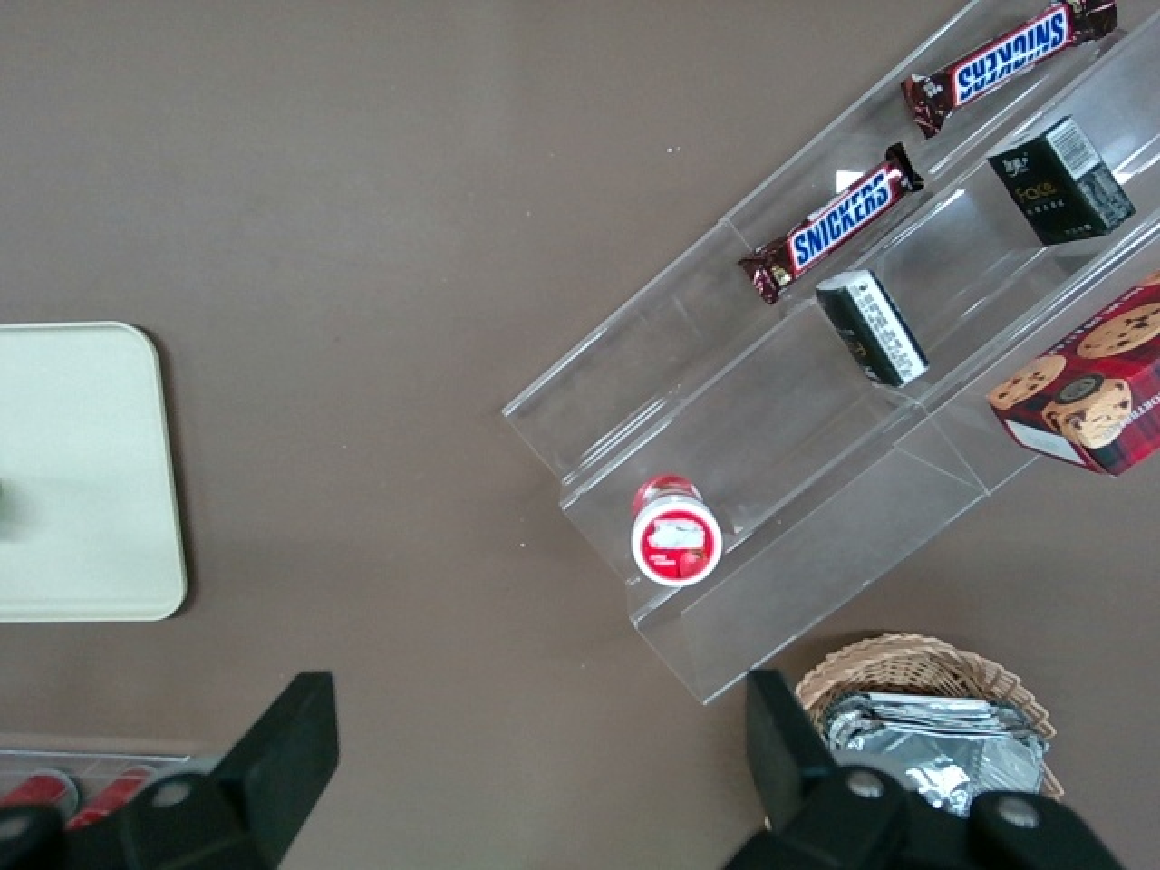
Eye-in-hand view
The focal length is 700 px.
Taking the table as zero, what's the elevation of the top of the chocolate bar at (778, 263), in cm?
It reaches 5.0 centimeters.
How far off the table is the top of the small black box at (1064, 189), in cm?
It reaches 14.8 centimeters.
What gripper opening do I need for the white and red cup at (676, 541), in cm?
Best guess: 5.3 centimeters.
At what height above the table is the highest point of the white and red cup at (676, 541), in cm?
Its top is 17.3 centimeters up.
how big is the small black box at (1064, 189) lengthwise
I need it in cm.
It's about 7.2 centimeters long.
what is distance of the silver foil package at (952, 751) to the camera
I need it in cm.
Roughly 54.8 centimeters.
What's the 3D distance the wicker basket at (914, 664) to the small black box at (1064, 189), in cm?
About 37.3 centimeters, straight-line.
